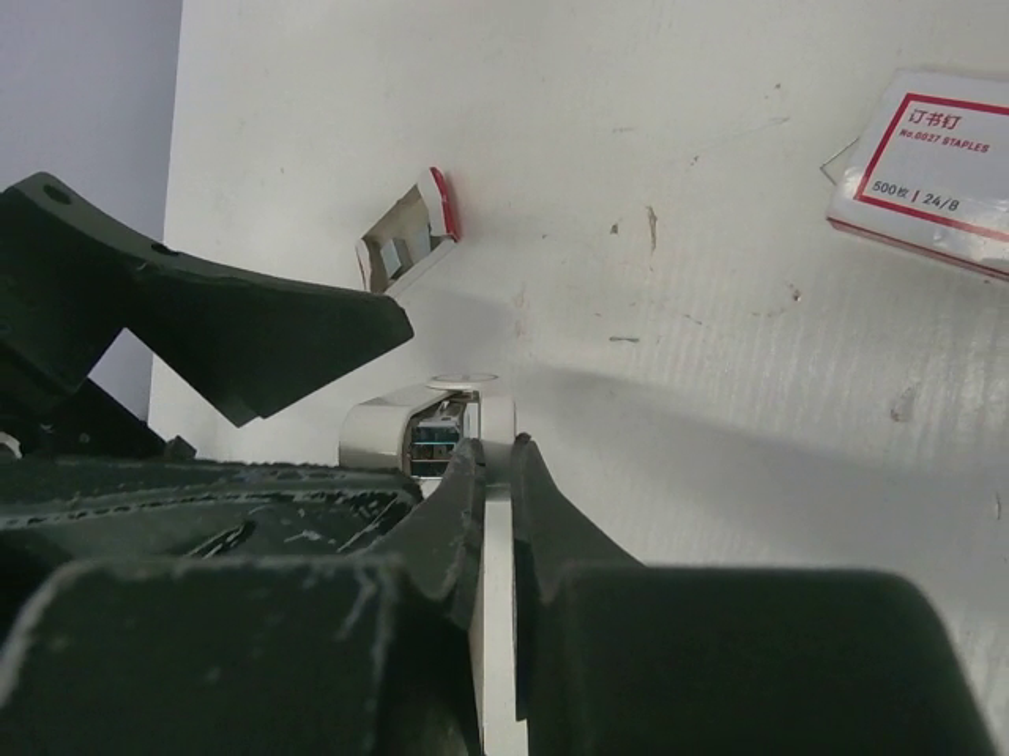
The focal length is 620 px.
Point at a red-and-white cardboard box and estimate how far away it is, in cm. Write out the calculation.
Position in the image: (923, 188)
Edge pixels: (916, 250), (969, 77)
Size in pixels = sqrt((969 - 916)^2 + (250 - 77)^2) = 181 px
Real size: about 4.0 cm
Distance from the camera = focal length * real size / size in pixels = 620 * 4.0 / 181 = 13.7 cm
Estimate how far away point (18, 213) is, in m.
0.17
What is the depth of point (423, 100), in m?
0.32
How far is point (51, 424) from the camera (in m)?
0.17
